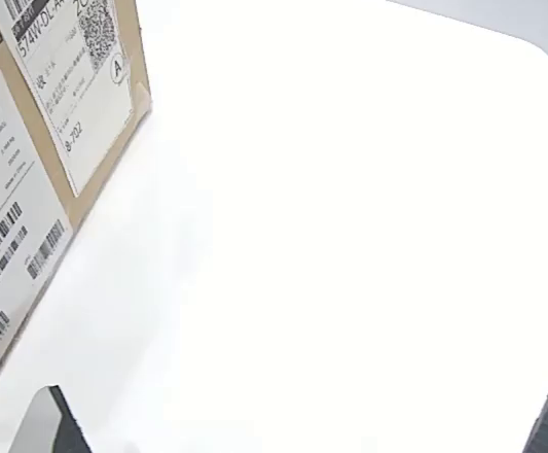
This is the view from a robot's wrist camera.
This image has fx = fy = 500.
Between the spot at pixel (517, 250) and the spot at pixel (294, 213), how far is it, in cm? 13.6cm
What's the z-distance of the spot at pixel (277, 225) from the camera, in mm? That's 296mm.
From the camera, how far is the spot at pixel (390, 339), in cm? It's about 25.2cm away.
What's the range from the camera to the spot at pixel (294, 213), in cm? About 30.2cm from the camera.
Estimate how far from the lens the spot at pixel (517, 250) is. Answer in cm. It's roughly 28.9cm from the lens.
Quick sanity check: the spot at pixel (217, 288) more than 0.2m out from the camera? yes
